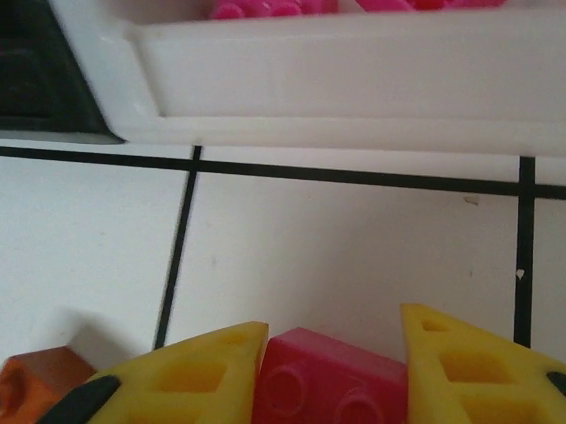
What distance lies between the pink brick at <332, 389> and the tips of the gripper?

Something like 0.013 m.

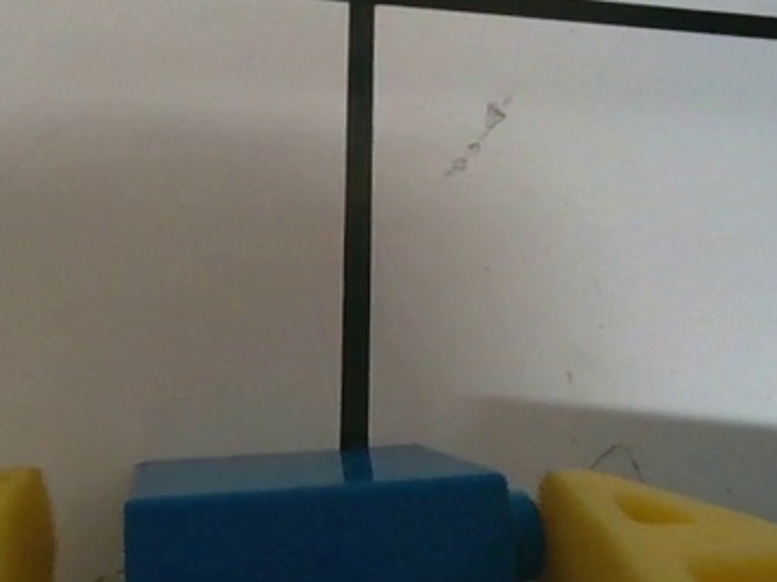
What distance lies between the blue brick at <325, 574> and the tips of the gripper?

Something like 0.014 m.

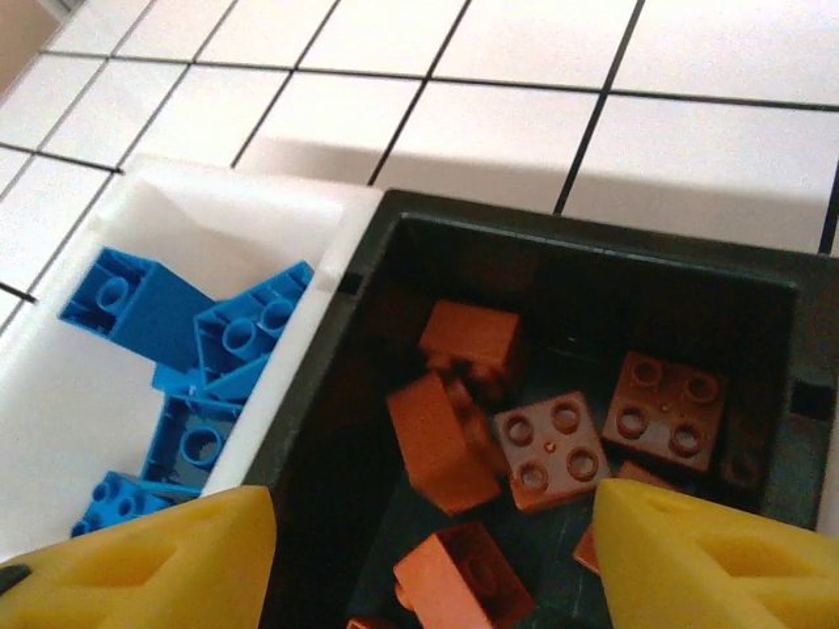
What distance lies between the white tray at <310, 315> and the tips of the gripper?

Something like 0.075 m.

